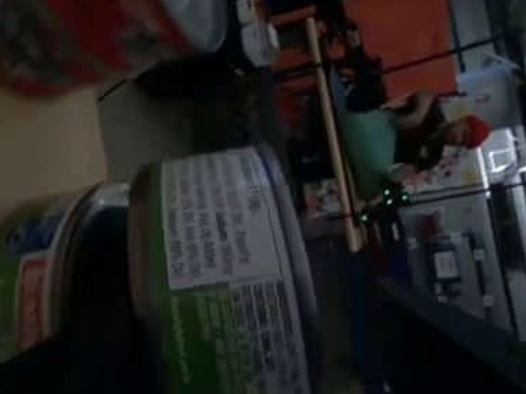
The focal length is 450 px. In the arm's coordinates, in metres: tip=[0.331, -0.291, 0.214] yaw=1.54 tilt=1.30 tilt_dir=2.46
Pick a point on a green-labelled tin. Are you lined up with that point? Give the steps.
Green-labelled tin: pixel (223, 302)
Going straight down, the gripper lands at: (17, 328)
Gap right in the image ≈ -0.026 m, after correcting for the viewing angle (in raw pixels, the point is right of the landing spot)
Gap up in the image ≈ -0.011 m, after correcting for the viewing angle (in raw pixels, the point is above the landing spot)
Image right, in the arm's axes = (cos(yaw), sin(yaw)) = (cos(1.54), sin(1.54)) = (0.031, 1.000)
Image up, in the arm's axes = (-sin(yaw), cos(yaw)) = (-1.000, 0.031)
Move = gap right × image right + gap up × image up = -0.026 × (0.031, 1.000) + (-0.011) × (-1.000, 0.031) = (0.010, -0.026) m
Target = tip + move = (0.331, -0.291) + (0.010, -0.026) = (0.341, -0.317) m
Length of the move = √(0.010² + (-0.026)²) = 0.028 m
Lined up (within 0.02 m)? 0.028 ≥ 0.02, so no
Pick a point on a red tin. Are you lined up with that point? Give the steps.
Red tin: pixel (70, 18)
Going straight down, the gripper lands at: (17, 328)
Gap right in the image ≈ -0.042 m, after correcting for the viewing angle (in raw pixels, the point is right of the landing spot)
Gap up in the image ≈ 0.072 m
Image right, in the arm's axes = (cos(yaw), sin(yaw)) = (cos(1.54), sin(1.54)) = (0.031, 1.000)
Image up, in the arm's axes = (-sin(yaw), cos(yaw)) = (-1.000, 0.031)
Move = gap right × image right + gap up × image up = -0.042 × (0.031, 1.000) + 0.072 × (-1.000, 0.031) = (-0.073, -0.040) m
Target = tip + move = (0.331, -0.291) + (-0.073, -0.040) = (0.258, -0.331) m
Length of the move = √((-0.073)² + (-0.040)²) = 0.083 m
Lined up (within 0.02 m)? 0.083 ≥ 0.02, so no
